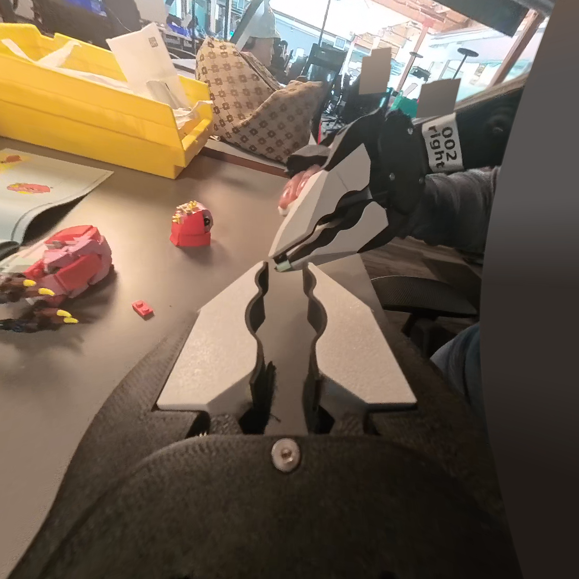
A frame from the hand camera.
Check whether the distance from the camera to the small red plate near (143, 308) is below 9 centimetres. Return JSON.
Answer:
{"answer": false}
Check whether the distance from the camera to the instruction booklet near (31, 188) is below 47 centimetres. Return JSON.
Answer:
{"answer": true}
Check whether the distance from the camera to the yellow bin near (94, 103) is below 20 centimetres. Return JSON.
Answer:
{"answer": false}
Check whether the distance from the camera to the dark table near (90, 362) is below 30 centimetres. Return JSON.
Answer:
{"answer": true}
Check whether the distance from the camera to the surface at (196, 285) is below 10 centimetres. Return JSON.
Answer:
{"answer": false}
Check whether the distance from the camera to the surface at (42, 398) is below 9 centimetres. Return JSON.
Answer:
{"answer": false}
